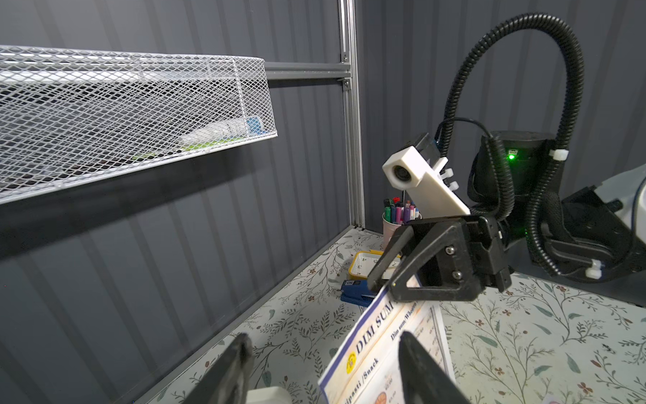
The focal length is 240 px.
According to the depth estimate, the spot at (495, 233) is 0.205 m from the camera.
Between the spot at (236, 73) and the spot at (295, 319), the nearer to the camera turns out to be the spot at (236, 73).
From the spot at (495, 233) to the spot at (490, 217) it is 0.014 m.
